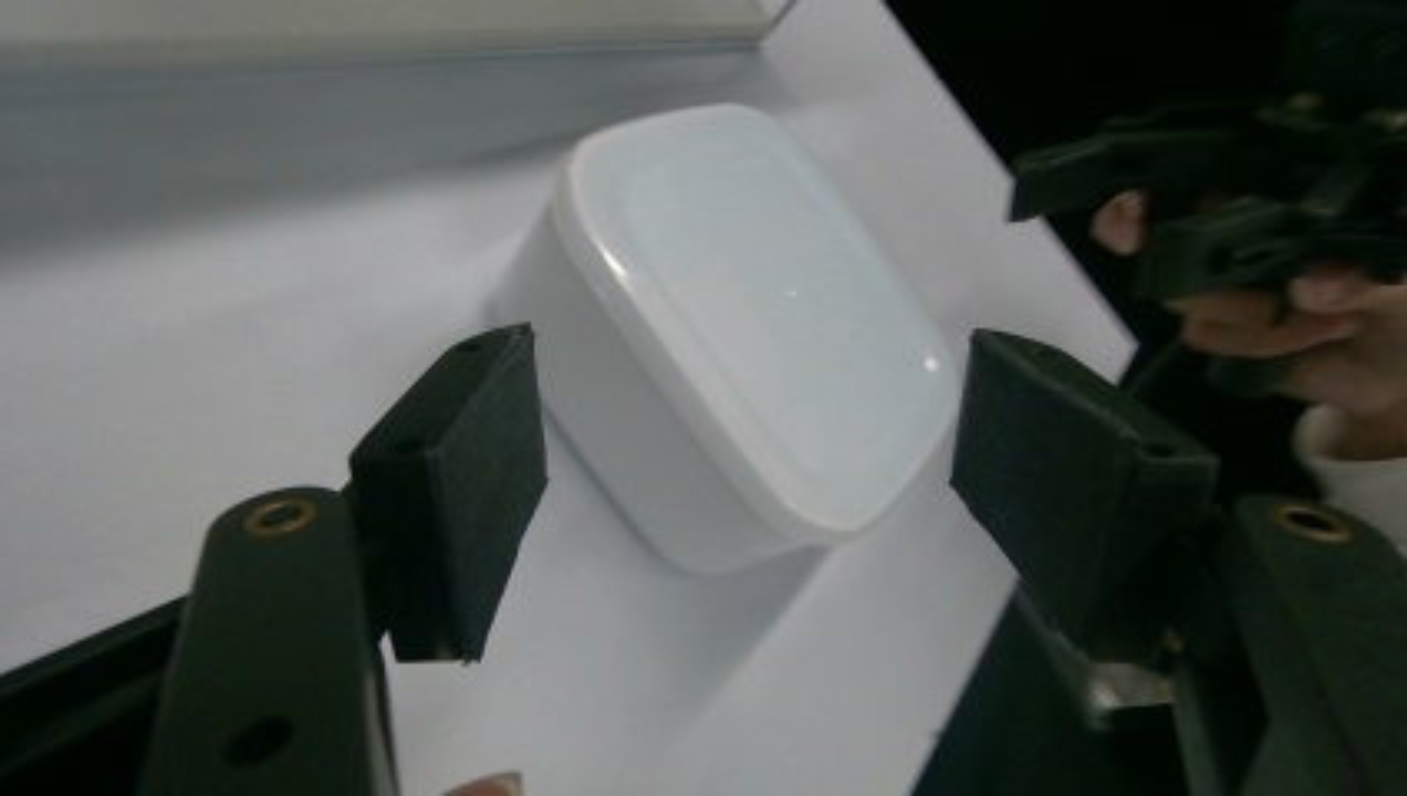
Tell me how wide the white container is. Reply in plain English.
For the white container, the width is 11.8 centimetres.
